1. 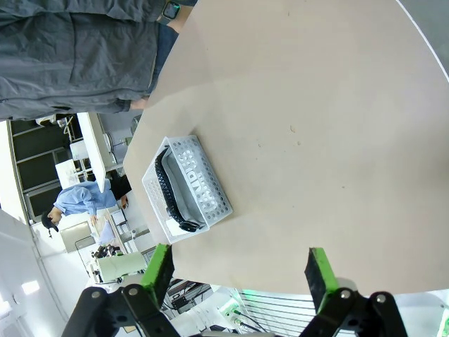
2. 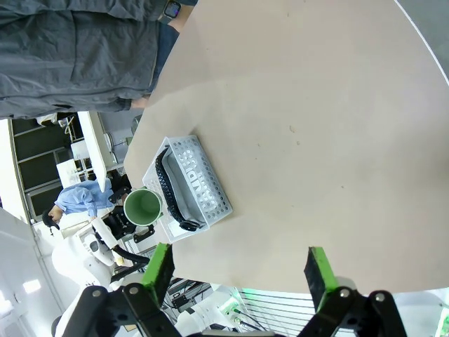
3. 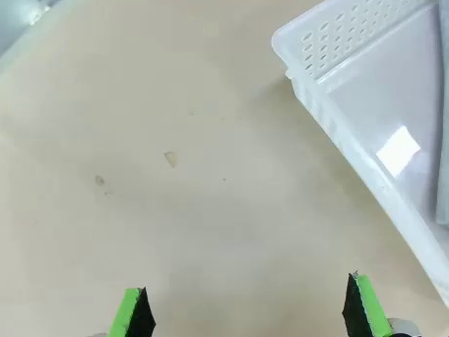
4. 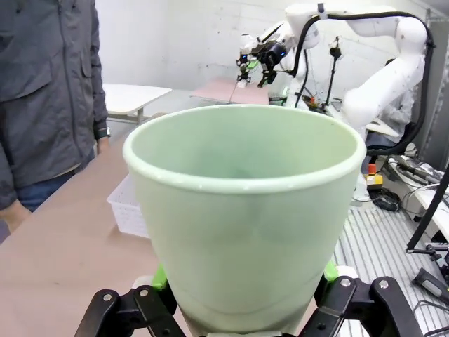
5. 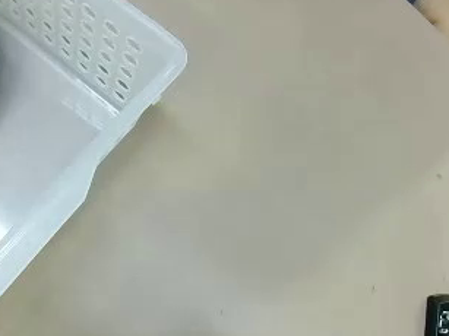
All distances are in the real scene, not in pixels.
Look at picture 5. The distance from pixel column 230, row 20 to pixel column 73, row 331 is 184 mm.
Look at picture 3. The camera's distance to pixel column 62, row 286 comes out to 260 mm.
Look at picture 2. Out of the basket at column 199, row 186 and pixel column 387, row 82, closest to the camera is pixel column 387, row 82.
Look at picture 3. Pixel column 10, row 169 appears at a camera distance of 287 mm.
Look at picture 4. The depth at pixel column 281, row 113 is 112 mm.
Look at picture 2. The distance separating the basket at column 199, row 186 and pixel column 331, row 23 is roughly 357 mm.
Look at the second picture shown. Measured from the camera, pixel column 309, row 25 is 275 mm away.
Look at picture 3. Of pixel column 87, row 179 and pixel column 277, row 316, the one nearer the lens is pixel column 277, row 316.
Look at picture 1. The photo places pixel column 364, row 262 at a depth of 299 mm.
